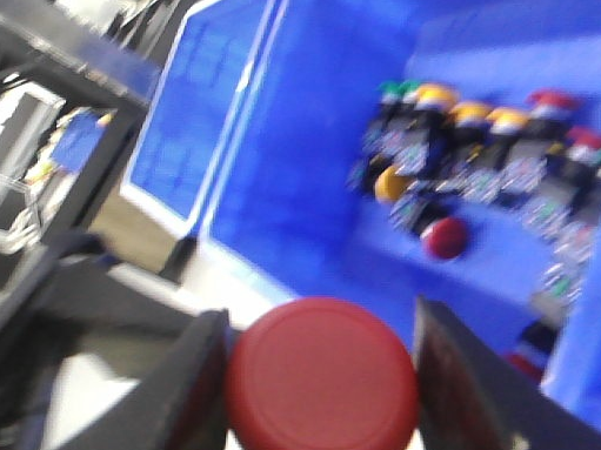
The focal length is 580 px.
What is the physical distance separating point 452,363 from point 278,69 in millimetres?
521

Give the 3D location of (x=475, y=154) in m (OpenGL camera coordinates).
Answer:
(0.147, 0.059, -0.480)

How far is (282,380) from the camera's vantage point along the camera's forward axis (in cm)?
10.8

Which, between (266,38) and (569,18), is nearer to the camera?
(569,18)

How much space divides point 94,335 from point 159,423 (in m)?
0.128

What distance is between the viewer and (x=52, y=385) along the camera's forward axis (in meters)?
0.179

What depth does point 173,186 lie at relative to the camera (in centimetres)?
97.9

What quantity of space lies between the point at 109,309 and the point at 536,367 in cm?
28.5

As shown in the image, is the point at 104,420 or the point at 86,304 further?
the point at 86,304

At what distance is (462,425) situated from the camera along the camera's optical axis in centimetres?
8.4

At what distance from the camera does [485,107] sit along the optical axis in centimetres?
49.5

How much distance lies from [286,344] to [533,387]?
4.7cm

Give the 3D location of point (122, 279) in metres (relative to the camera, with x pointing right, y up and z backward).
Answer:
(-0.064, -0.019, -0.211)

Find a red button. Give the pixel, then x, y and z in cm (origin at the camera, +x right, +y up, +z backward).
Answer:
[324,391], at (0.4, -3.0, -10.7)

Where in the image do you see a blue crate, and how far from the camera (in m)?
(327,76), 0.603 m

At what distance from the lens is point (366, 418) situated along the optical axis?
10.5 centimetres

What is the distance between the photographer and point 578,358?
21.5 cm

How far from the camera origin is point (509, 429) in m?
0.072
